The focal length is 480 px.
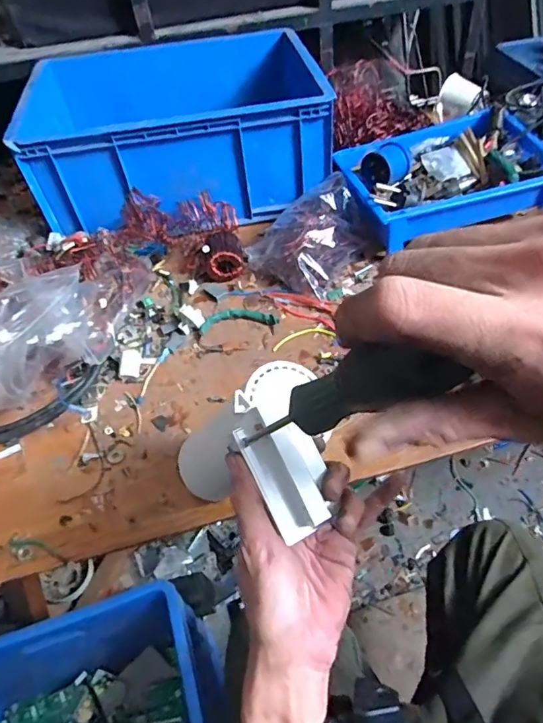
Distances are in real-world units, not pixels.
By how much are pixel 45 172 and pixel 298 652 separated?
72.0 centimetres

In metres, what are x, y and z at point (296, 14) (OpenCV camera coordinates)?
(0.052, -0.714, 0.996)

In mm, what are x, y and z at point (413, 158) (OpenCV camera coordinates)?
(236, -335, 791)

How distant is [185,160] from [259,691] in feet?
2.28

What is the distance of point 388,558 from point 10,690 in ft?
2.68

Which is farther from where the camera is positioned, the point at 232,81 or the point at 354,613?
the point at 354,613

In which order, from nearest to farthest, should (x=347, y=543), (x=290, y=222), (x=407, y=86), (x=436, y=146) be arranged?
1. (x=347, y=543)
2. (x=290, y=222)
3. (x=436, y=146)
4. (x=407, y=86)

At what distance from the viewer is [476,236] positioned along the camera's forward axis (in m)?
0.17

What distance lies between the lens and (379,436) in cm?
16.2

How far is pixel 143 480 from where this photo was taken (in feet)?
1.80

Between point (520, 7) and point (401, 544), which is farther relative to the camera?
point (520, 7)

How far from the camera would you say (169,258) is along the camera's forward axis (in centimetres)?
77.4

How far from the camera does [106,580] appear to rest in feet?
3.89

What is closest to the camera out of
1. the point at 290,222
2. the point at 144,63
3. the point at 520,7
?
the point at 290,222

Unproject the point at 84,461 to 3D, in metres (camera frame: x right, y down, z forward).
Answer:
(-0.214, 0.116, 0.567)

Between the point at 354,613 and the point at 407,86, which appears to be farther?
the point at 407,86

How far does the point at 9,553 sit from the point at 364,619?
0.82 meters

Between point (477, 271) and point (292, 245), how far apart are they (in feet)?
1.86

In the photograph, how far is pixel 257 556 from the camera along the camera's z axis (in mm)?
301

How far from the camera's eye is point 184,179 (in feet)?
2.52

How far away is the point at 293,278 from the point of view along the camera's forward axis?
27.57 inches

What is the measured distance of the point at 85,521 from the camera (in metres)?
0.52

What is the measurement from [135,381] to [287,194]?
407 millimetres
